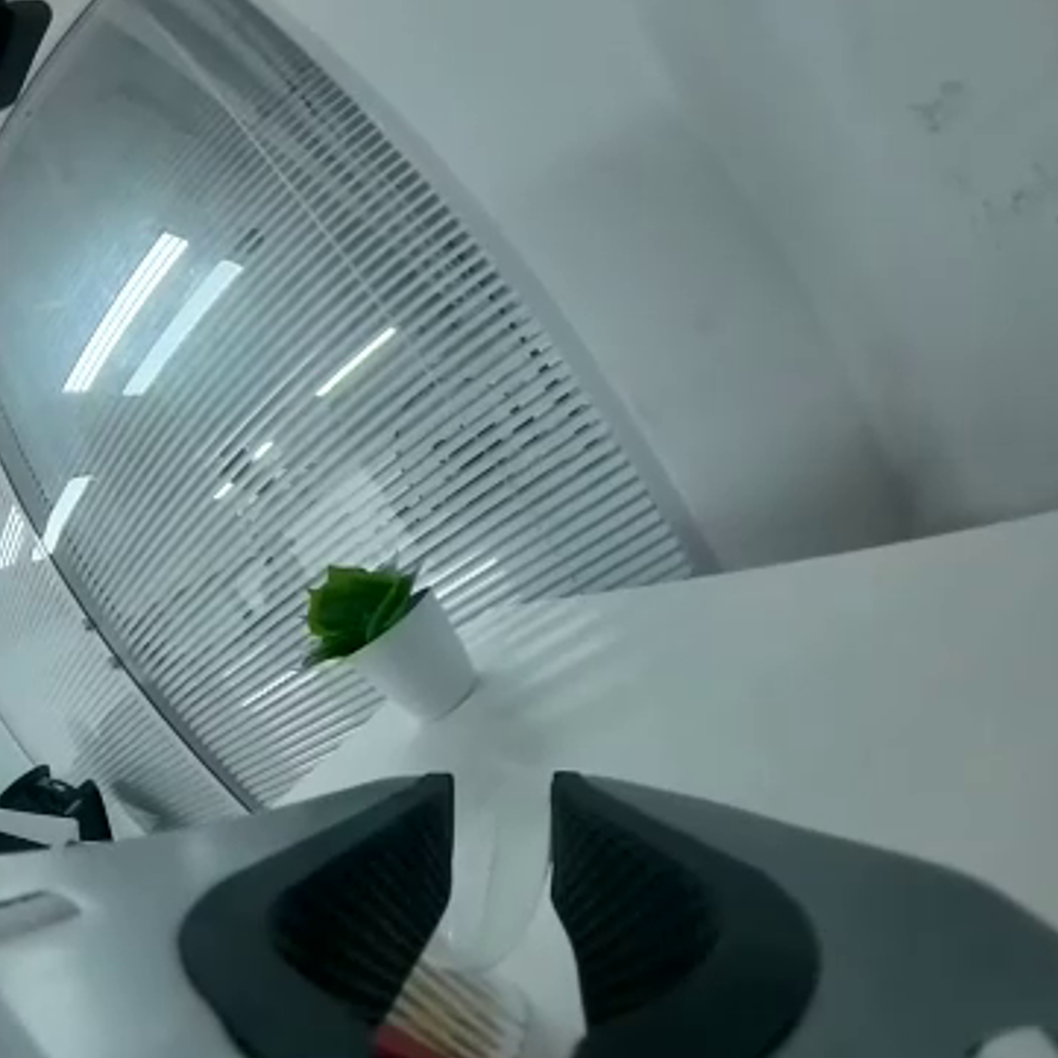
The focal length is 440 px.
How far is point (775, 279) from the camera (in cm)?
46.0
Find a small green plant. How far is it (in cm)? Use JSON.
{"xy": [356, 605], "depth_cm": 37.6}
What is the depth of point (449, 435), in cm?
61.4
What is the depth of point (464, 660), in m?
0.429
